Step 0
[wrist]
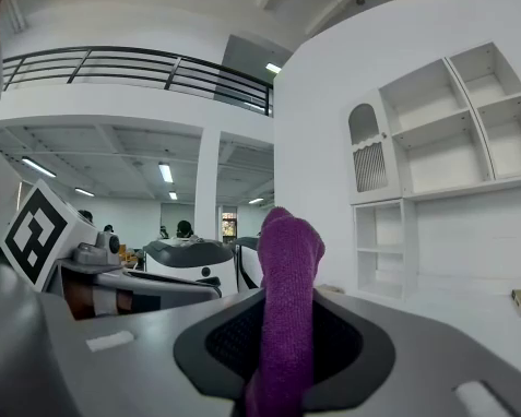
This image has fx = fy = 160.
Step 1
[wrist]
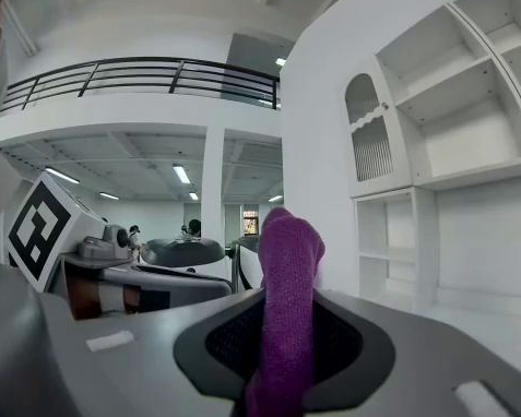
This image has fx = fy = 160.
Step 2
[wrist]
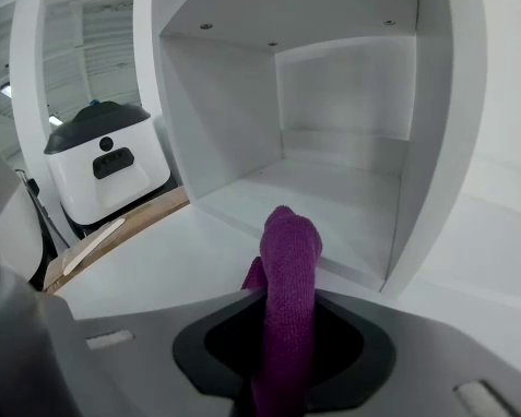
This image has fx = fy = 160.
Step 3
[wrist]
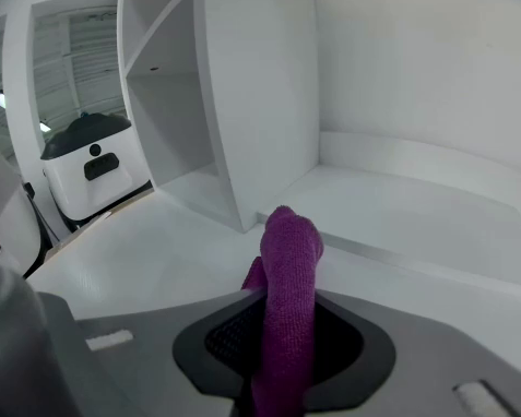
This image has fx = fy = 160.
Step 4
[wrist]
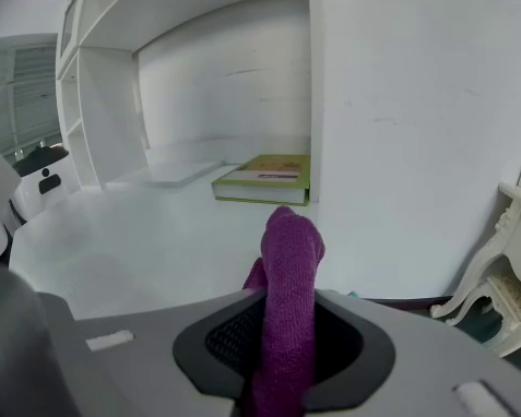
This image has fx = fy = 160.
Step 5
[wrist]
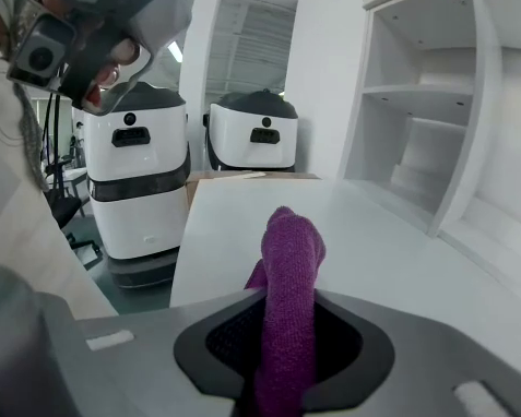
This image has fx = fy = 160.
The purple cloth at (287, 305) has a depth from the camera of 0.07 m.
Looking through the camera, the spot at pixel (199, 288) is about 0.13 m away.
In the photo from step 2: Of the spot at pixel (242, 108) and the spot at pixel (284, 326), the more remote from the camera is the spot at pixel (242, 108).
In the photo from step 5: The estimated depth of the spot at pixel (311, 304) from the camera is 0.08 m.
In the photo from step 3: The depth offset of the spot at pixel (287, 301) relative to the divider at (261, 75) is -0.07 m.
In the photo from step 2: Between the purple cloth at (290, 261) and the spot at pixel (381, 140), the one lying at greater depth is the spot at pixel (381, 140).
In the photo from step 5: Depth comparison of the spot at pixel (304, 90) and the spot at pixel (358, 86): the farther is the spot at pixel (304, 90).
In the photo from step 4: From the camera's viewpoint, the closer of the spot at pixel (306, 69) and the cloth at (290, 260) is the cloth at (290, 260).
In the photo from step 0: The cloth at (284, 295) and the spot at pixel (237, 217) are 5.67 m apart.
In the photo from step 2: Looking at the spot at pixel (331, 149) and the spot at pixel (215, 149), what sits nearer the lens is the spot at pixel (215, 149).
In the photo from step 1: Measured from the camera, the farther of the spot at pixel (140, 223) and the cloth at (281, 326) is the spot at pixel (140, 223).
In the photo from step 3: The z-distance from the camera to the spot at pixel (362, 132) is 0.25 m.
